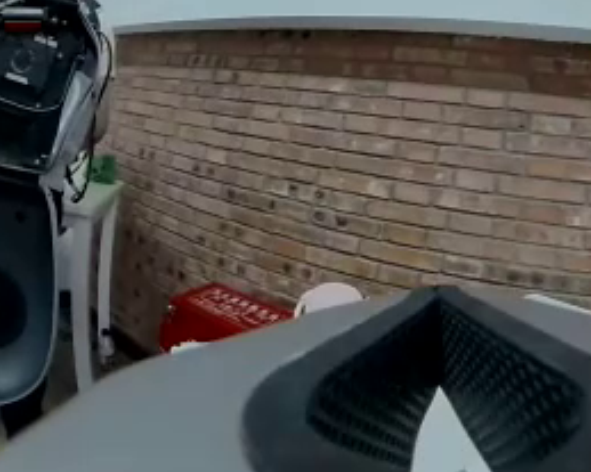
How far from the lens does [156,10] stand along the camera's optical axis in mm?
1298

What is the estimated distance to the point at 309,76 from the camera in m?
1.071

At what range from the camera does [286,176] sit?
114.7cm

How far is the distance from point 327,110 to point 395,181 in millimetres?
320

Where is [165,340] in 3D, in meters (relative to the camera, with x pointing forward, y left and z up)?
(1.241, 0.430, -0.352)

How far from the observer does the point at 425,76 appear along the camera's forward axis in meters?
0.856

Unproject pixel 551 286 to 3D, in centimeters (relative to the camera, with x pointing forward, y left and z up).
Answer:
(75.3, -62.0, -17.6)

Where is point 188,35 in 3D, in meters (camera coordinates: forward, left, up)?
(1.395, 0.523, 0.818)

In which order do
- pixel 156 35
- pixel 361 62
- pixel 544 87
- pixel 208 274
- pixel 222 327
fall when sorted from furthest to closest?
pixel 156 35 → pixel 208 274 → pixel 222 327 → pixel 361 62 → pixel 544 87

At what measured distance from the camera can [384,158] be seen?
957 millimetres

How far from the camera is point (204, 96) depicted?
134.1cm

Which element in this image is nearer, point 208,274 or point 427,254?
point 427,254

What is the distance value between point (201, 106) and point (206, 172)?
26.3 cm

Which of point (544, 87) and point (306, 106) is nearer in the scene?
point (544, 87)

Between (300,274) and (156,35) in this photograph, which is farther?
(156,35)

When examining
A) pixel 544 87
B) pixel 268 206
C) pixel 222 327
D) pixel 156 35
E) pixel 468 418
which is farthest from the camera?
pixel 156 35

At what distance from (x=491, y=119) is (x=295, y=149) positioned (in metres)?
0.622

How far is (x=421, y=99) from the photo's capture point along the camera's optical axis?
874 millimetres

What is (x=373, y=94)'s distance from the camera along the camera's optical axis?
954 mm

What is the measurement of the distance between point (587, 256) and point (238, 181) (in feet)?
3.634

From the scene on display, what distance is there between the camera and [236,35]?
1.240 metres

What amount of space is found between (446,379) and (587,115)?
910 mm

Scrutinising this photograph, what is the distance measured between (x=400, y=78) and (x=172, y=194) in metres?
1.008
